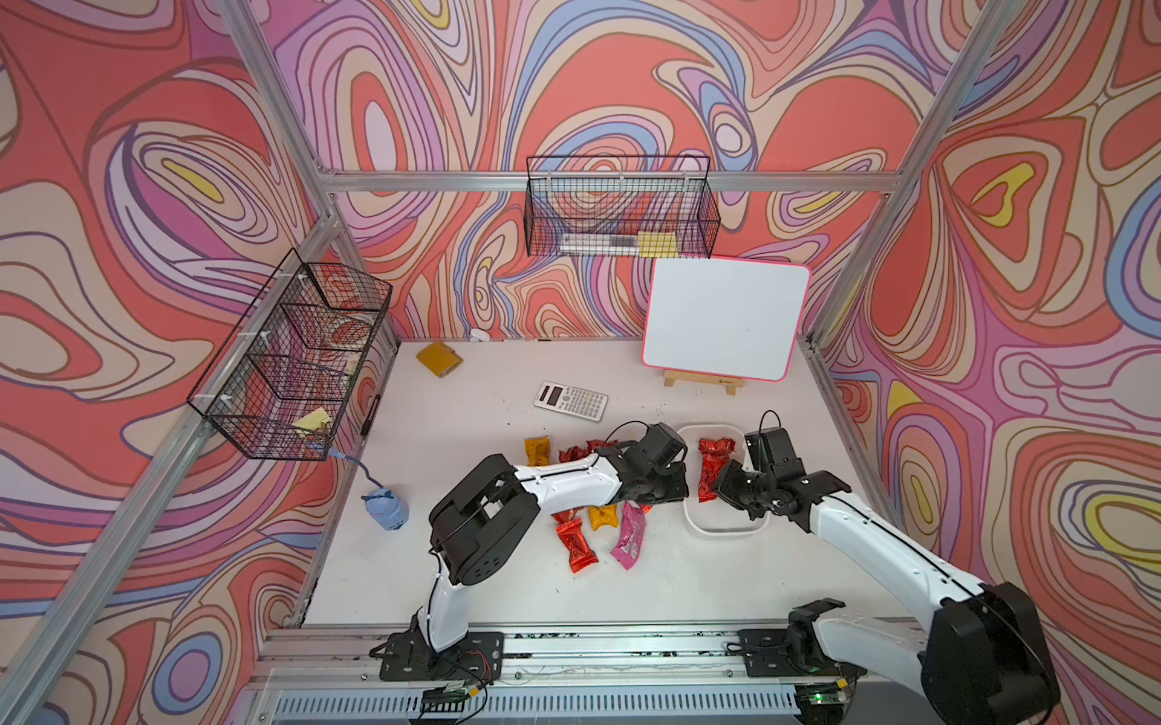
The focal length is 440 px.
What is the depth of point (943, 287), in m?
0.820
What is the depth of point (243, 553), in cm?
72.9
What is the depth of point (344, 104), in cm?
81.6
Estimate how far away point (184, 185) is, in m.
0.618
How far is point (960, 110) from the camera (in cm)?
79.4
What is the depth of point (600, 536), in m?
0.875
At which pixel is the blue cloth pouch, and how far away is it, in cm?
(389, 510), 84.2 cm
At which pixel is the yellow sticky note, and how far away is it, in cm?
(318, 418), 72.7 cm
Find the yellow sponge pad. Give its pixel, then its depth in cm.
(438, 357), 118.1 cm
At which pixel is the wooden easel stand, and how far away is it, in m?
(733, 385), 1.076 m
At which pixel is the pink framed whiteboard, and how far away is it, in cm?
(731, 317), 104.2 cm
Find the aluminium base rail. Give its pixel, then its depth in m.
(649, 675), 0.741 m
